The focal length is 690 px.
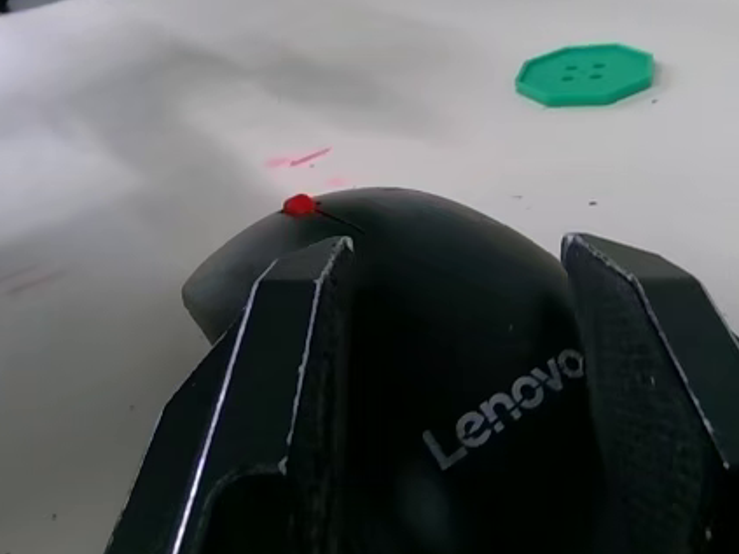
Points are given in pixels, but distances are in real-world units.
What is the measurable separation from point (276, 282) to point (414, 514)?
33 mm

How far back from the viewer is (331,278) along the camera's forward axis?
91 mm

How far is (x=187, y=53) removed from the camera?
1.245ft

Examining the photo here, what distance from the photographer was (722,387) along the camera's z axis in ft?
0.208

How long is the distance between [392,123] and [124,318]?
11.1cm

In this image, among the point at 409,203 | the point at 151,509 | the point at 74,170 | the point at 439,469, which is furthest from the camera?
the point at 74,170

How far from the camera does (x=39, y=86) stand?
390 mm

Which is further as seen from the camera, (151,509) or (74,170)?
(74,170)

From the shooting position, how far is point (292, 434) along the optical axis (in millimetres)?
62

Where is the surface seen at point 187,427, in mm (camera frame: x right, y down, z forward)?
(-17, 14, 65)

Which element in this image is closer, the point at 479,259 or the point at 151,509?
the point at 151,509

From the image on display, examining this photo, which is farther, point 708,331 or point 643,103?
point 643,103

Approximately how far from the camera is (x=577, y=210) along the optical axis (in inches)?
6.46

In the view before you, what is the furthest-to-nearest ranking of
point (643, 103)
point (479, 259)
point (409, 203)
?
1. point (643, 103)
2. point (409, 203)
3. point (479, 259)

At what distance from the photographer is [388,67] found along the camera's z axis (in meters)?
0.284

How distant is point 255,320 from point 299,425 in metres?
0.015

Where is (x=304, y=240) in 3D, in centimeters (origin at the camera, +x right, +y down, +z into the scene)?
(-1.2, -0.7, 12.5)

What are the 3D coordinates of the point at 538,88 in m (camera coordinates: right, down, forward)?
(0.056, -0.062, 0.220)

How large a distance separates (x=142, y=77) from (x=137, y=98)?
3.5 cm

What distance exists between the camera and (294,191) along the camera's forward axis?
21.0cm

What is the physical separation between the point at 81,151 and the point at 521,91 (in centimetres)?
18.2

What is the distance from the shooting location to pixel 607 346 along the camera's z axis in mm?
87
